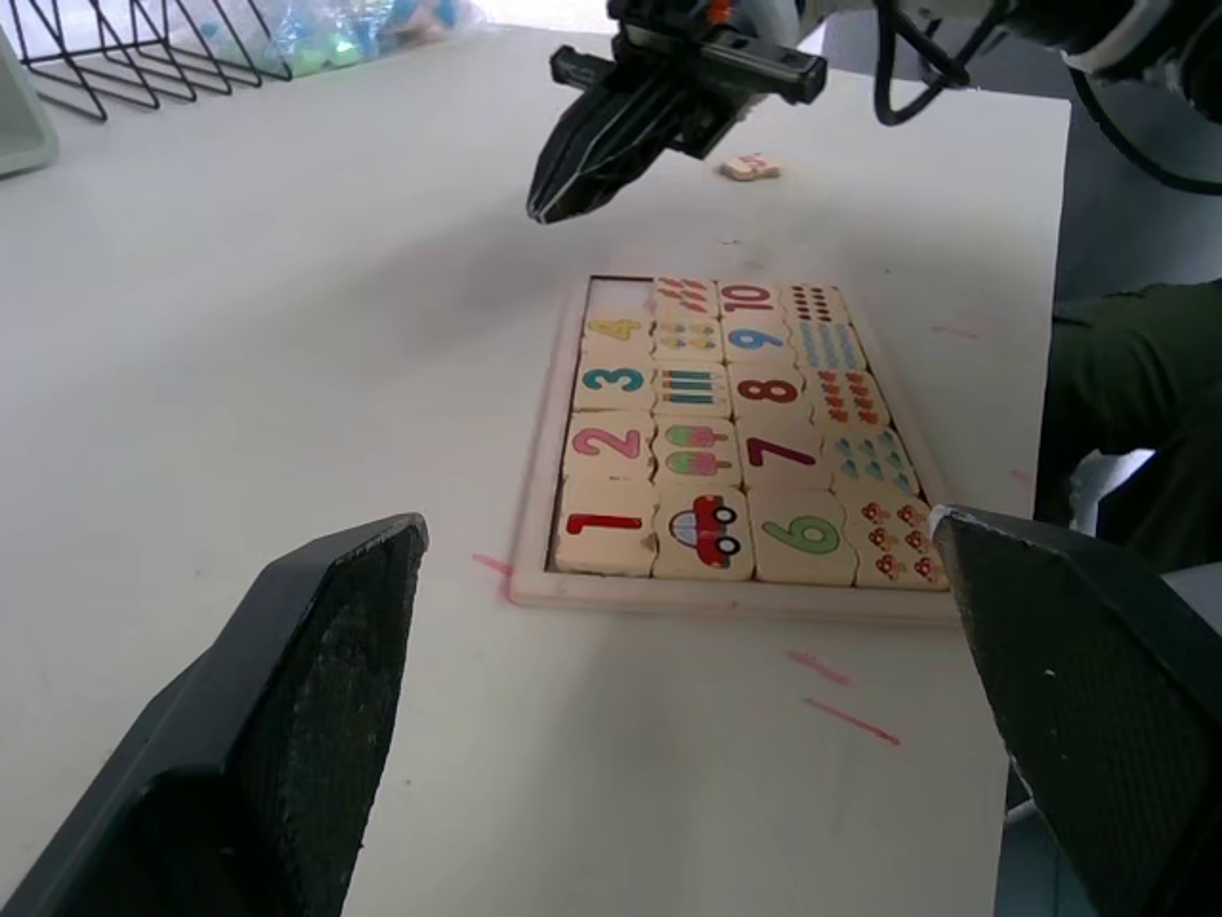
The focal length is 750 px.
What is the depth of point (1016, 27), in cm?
30.0
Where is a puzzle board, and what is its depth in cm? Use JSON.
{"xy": [732, 467], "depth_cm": 23.6}
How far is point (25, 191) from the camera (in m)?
0.395
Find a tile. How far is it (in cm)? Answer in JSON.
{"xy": [701, 524], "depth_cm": 21.5}
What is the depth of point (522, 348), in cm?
29.3
